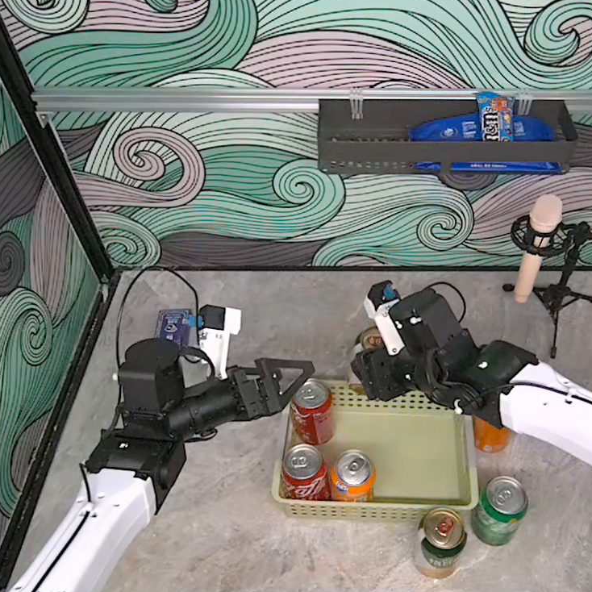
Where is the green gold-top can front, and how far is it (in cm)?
(444, 531), 77.1 cm
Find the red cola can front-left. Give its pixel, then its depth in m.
(305, 465), 0.830 m
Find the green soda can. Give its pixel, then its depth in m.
(499, 518), 0.797 m
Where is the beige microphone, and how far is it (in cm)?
(548, 210), 91.7 cm
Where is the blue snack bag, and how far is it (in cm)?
(530, 128), 93.9 cm
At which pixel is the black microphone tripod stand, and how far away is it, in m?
(558, 248), 0.949 m
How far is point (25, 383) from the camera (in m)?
0.991
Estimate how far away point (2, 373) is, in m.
0.926
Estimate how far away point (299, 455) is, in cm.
84.1
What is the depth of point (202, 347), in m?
0.714
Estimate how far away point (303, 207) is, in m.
1.165
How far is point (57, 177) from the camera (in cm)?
106.8
